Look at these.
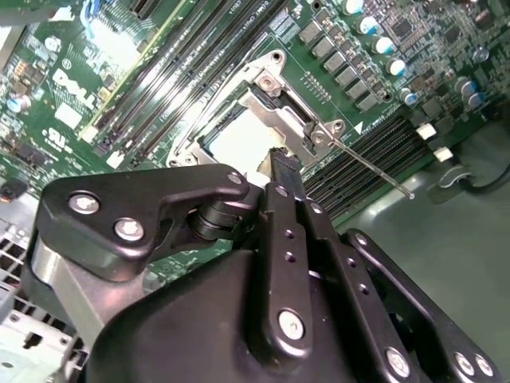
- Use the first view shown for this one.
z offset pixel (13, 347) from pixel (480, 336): 53 mm.
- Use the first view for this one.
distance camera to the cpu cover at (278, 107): 187 mm.
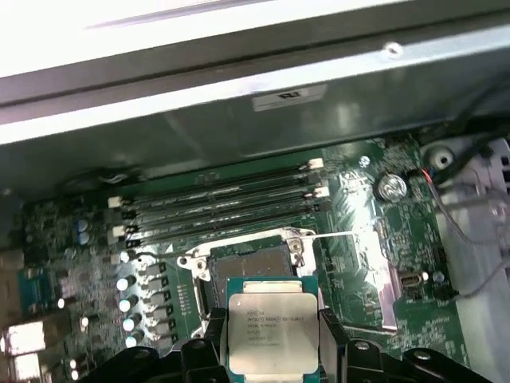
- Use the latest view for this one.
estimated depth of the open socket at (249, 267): 228 mm.
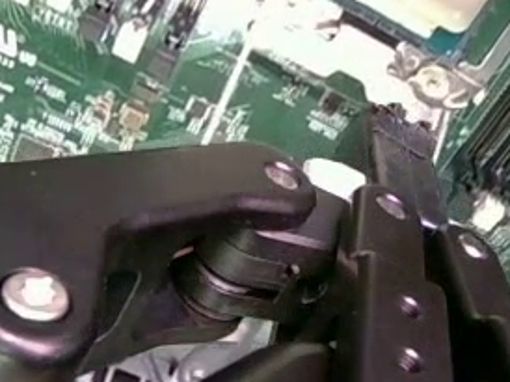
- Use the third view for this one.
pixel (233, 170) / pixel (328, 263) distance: 21 mm.
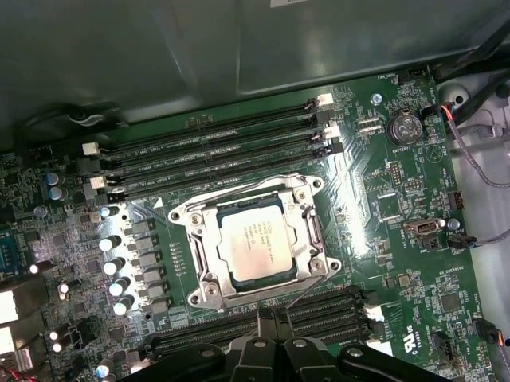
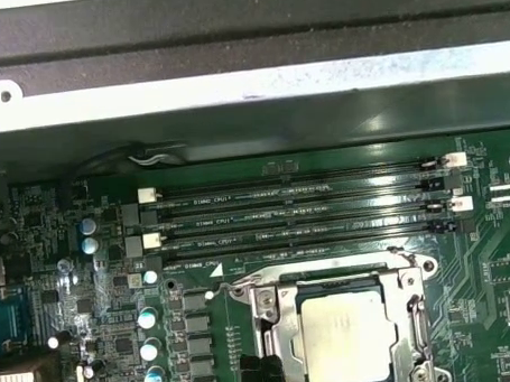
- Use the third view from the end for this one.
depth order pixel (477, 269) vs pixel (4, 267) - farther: Pixel (477, 269).
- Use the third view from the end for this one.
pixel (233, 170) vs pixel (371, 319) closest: Pixel (371, 319).
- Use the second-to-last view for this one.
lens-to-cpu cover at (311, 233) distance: 203 mm.
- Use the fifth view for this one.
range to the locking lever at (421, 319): 213 mm.
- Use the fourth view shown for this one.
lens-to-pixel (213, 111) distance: 203 mm.
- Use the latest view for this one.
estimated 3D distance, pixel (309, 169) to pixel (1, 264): 145 mm.
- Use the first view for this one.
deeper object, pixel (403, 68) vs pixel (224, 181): Pixel (403, 68).
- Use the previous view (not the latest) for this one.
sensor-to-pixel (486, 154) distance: 231 mm.
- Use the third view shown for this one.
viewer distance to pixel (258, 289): 114 mm.
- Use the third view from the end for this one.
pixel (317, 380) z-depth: 83 mm.
